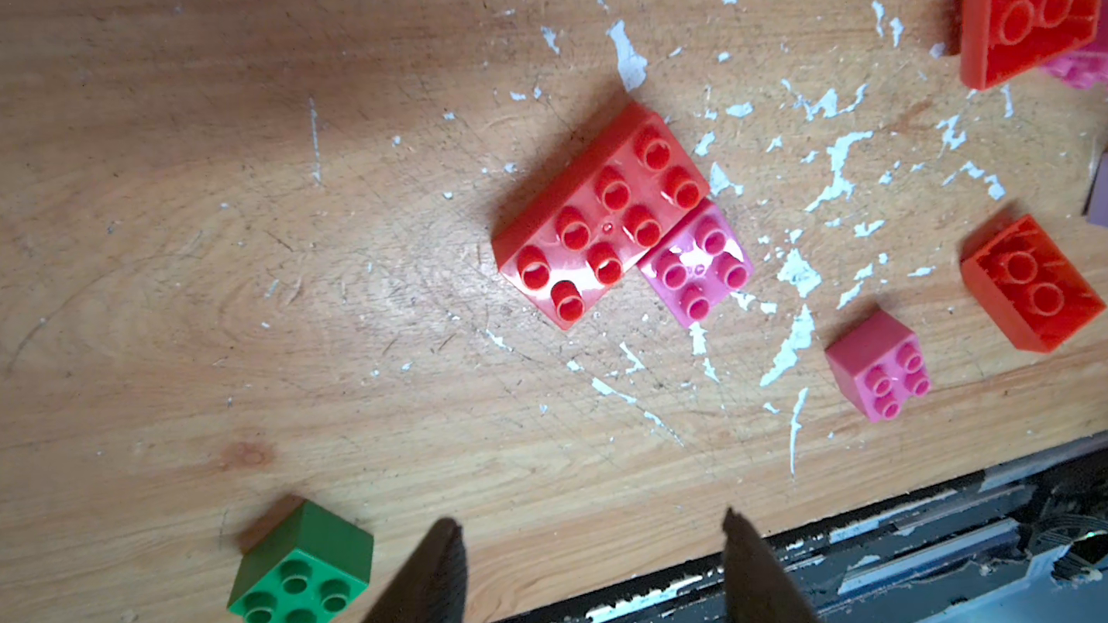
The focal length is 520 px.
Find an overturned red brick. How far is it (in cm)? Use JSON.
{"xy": [1034, 10], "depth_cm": 16.7}
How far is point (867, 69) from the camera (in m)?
0.184
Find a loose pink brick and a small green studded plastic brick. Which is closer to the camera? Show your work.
Loose pink brick: pixel (879, 363), depth ≈ 21.6 cm
Small green studded plastic brick: pixel (299, 571), depth ≈ 17.0 cm
Comparison: 17.0 < 21.6
Closer to the camera: small green studded plastic brick
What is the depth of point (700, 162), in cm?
17.9
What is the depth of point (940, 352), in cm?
25.4
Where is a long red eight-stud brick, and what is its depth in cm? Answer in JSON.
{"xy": [587, 217], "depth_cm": 15.4}
